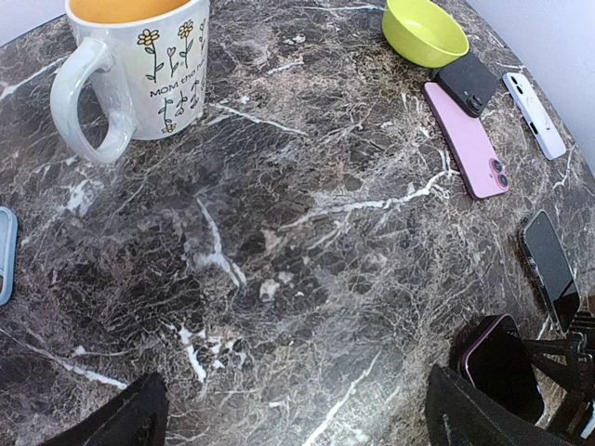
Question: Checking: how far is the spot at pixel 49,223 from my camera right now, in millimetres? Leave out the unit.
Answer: 194

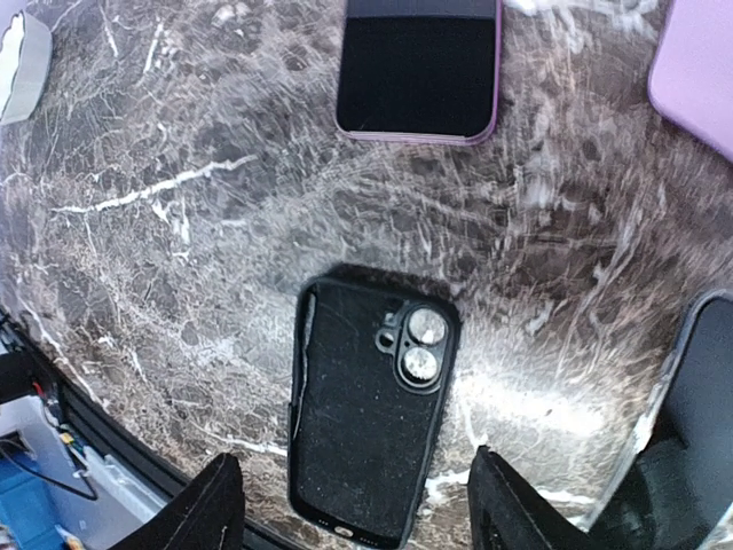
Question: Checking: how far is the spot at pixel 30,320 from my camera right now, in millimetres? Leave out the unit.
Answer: 381

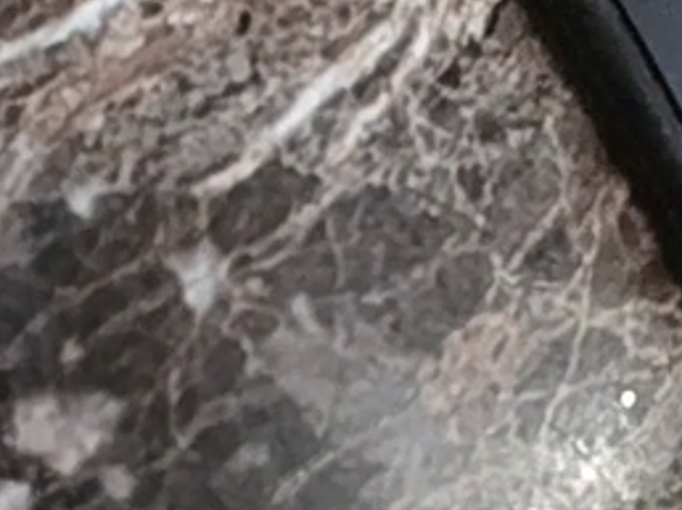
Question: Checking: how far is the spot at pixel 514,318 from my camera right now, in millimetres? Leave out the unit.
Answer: 98

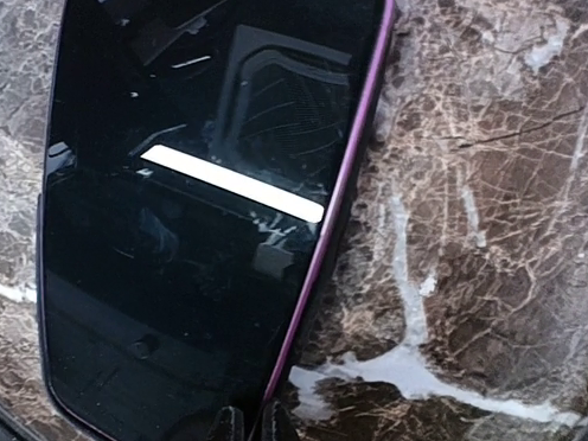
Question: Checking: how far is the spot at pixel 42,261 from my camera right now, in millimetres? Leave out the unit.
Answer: 96

